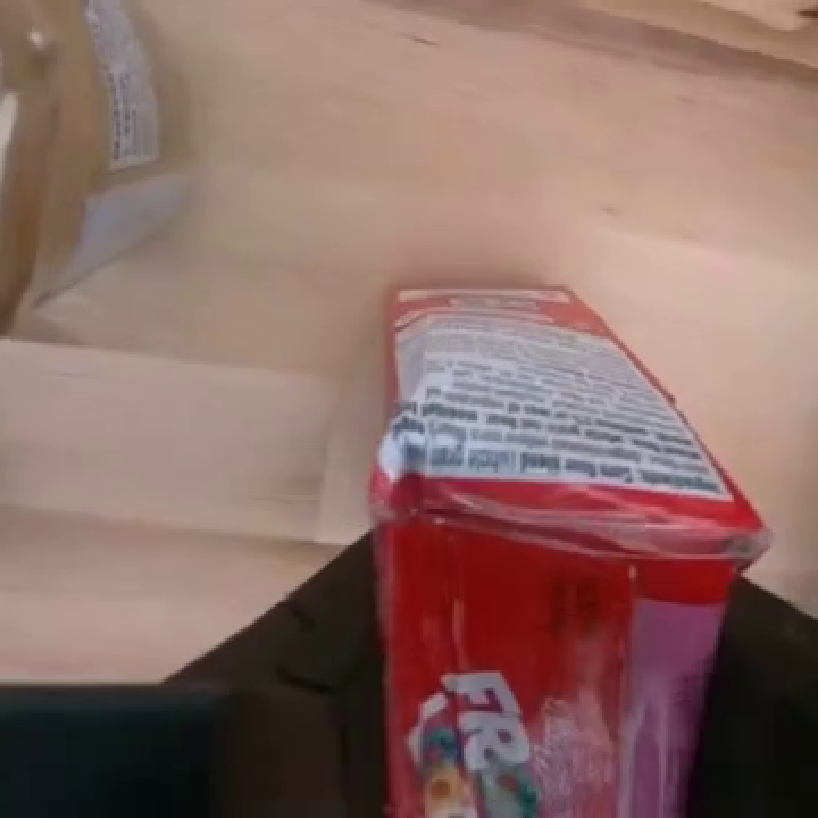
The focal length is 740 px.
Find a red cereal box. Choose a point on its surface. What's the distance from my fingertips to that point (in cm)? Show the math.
Where the fingertips would meet: at (530, 539), depth ≈ 10.9 cm
Red cereal box: at (571, 532), depth ≈ 6.7 cm
Ahead = object depth - fingertip depth = 6.7 - 10.9 = -4.2 cm
Right of the fingertips ≈ 0.0 cm
Down from the fingertips ≈ -0.8 cm
Straight-line distance = sqrt(ahead^2 + right^2 + down^2) = sqrt((-4.2)^2 + 0.0^2 + (-0.8)^2) = 4.3 cm
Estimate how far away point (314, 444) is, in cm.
18.8
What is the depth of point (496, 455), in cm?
7.3
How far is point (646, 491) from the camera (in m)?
0.07
